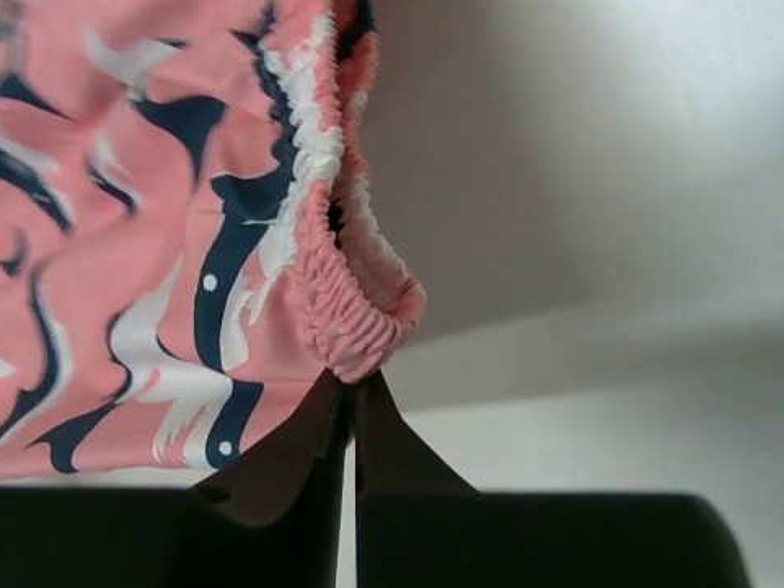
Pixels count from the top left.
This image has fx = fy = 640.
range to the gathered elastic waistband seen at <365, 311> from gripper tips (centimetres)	2.7
